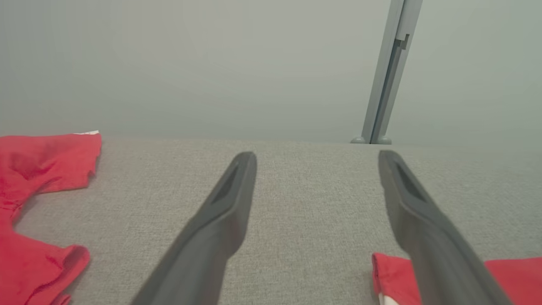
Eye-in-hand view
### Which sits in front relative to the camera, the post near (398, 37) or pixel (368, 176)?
pixel (368, 176)

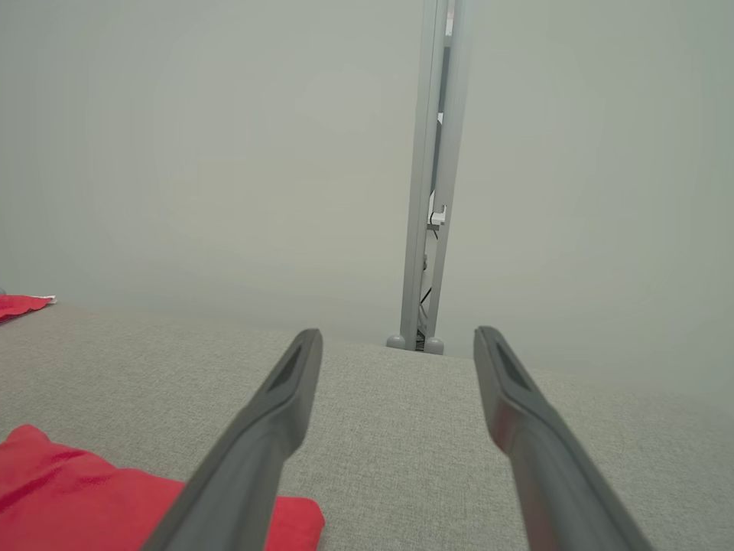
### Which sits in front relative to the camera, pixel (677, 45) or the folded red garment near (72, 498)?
the folded red garment near (72, 498)

